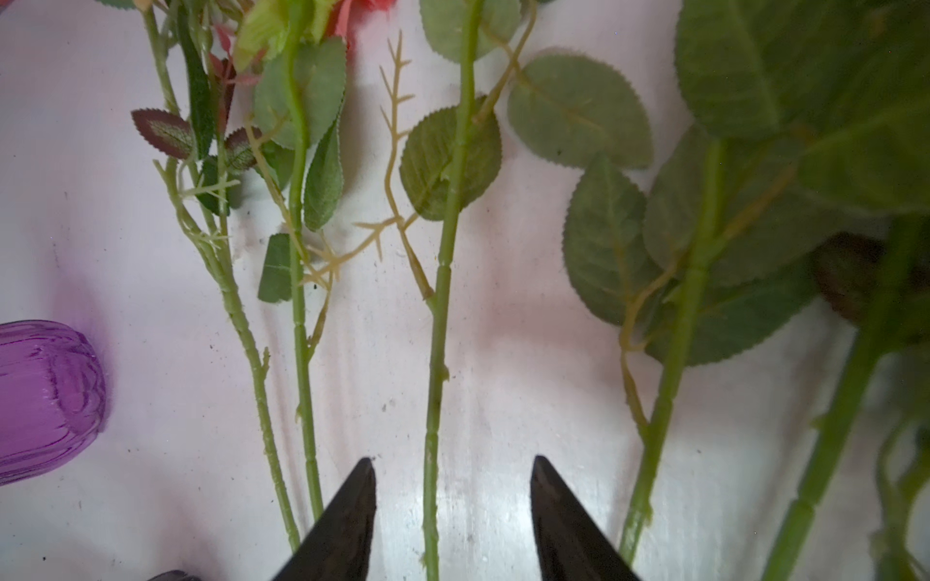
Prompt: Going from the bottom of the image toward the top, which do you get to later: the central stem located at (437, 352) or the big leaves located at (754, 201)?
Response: The big leaves.

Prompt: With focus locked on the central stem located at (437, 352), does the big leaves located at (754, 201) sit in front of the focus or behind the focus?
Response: In front of the focus.

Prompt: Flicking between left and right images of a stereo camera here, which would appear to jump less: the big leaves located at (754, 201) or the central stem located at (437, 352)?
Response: The central stem.

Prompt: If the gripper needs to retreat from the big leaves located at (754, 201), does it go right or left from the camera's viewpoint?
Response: Left.

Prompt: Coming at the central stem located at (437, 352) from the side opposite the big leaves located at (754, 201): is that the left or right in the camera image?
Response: Left.

